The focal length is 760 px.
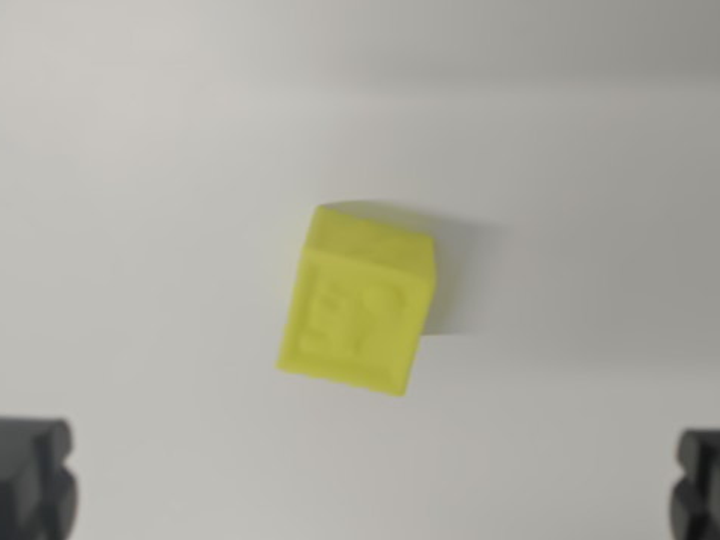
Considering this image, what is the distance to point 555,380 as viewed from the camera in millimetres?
367

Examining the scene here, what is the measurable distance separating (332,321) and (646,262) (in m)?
0.150

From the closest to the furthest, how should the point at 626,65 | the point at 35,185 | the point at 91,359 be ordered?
the point at 626,65 < the point at 35,185 < the point at 91,359

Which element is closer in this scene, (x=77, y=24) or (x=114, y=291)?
(x=77, y=24)

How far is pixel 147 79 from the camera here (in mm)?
329

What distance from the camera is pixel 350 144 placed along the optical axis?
0.332 metres

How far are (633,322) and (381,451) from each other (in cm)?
13.7

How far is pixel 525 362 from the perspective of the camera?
364mm

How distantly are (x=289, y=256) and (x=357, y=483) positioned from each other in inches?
4.91

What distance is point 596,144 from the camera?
1.074ft

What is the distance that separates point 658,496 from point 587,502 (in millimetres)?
35

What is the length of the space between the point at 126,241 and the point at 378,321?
131 mm

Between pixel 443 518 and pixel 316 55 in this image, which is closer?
pixel 316 55

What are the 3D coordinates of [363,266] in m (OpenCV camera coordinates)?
(0.001, -0.001, 0.295)

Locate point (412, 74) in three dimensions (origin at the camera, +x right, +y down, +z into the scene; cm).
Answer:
(2.2, -8.3, 32.1)

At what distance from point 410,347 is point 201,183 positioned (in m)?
0.120

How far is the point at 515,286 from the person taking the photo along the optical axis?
35.2 cm

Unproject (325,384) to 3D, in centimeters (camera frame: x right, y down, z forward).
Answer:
(-1.6, 5.6, 37.4)

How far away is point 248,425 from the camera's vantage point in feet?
1.259

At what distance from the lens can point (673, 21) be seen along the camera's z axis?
30.9 cm

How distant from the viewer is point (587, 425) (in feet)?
1.228

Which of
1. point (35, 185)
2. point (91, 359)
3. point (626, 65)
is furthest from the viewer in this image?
point (91, 359)

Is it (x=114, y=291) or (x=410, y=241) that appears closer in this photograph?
(x=410, y=241)
